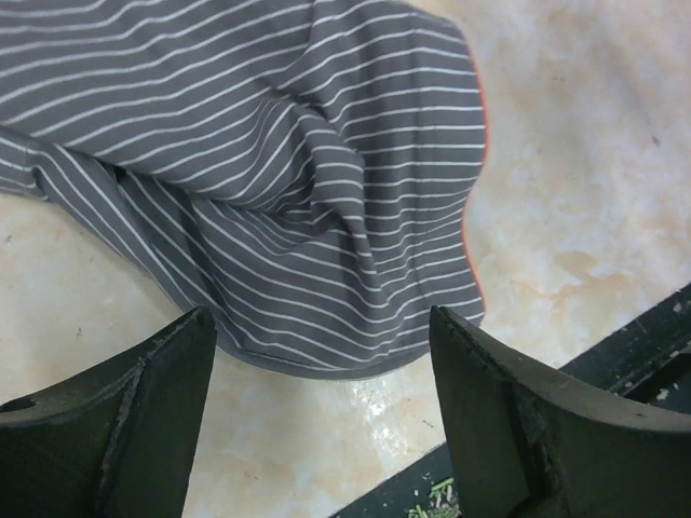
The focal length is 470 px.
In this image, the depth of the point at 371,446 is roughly 200 mm.
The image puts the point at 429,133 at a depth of 167 mm.
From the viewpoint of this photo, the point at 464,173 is 173 mm away.
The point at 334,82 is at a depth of 165 mm.
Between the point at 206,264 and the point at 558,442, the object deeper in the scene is the point at 206,264.
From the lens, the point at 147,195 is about 168 mm away.
